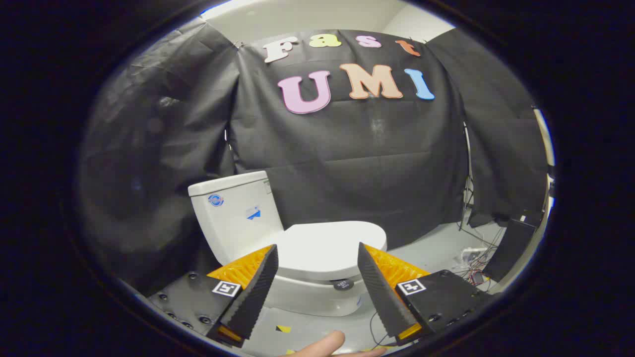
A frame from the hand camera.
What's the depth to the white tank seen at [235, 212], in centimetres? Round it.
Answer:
48cm from the camera.
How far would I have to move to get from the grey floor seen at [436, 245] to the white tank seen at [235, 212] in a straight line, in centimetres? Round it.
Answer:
It comes to 109cm.
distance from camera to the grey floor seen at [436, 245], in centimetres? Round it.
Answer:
I'd estimate 76cm.
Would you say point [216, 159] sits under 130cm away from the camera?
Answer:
yes
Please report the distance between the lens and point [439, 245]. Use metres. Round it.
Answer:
Looks like 0.74m.
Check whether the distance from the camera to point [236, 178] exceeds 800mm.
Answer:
no
